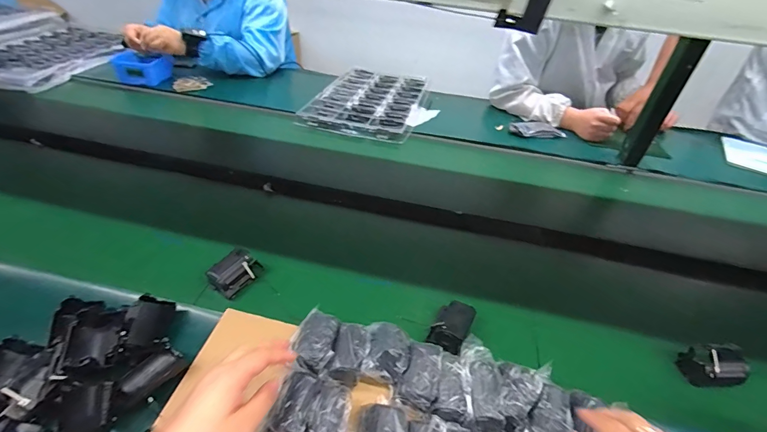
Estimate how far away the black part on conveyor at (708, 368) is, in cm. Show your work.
Endpoints: (675, 365), (749, 365)
Real size ≈ 10.0 cm
Apparent size = 749 - 675 = 74 px
Focal length ≈ 370 px
Depth = focal length × real size / apparent size = 370 × 10.0 / 74 = 50.0 cm
